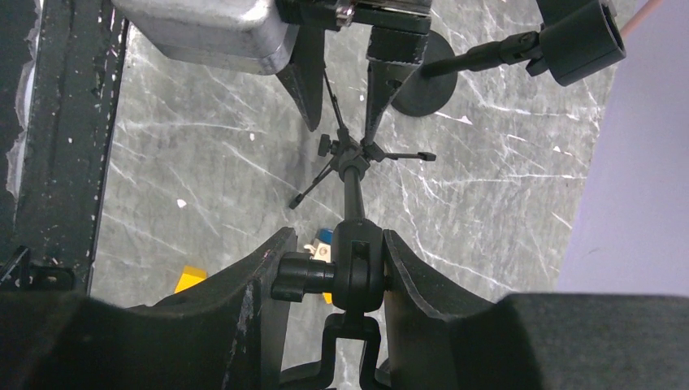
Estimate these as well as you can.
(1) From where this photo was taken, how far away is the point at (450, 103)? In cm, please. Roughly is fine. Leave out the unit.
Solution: 49
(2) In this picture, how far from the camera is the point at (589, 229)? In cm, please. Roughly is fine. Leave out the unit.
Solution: 61
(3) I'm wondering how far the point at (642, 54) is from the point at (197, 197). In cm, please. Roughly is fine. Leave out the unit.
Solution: 71
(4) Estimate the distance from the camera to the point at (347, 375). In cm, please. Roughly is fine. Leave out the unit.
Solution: 51
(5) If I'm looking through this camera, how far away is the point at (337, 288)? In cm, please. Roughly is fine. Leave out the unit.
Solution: 12
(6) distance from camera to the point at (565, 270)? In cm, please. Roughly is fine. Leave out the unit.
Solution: 63
